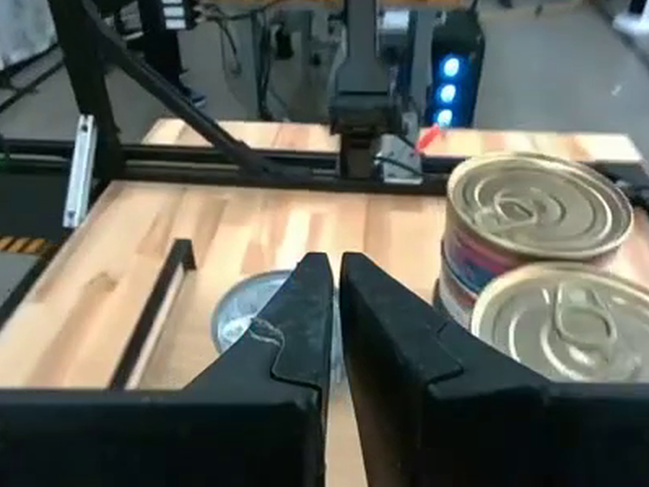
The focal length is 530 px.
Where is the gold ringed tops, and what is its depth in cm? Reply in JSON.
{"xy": [537, 210], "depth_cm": 25.9}
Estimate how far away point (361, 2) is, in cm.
67.4
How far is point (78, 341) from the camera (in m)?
0.548
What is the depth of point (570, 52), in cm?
329.9
